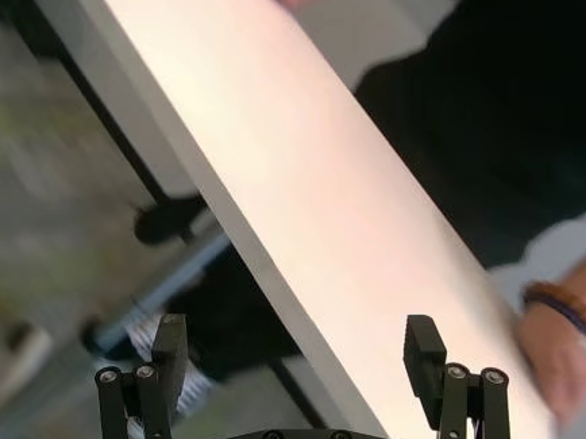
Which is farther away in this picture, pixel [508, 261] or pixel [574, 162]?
Pixel [508, 261]
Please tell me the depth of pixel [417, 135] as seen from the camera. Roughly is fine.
Roughly 0.75 m
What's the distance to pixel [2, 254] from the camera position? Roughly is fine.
Roughly 1.14 m
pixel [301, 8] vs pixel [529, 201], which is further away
Pixel [301, 8]
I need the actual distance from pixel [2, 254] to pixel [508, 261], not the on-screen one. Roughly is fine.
Roughly 1.02 m
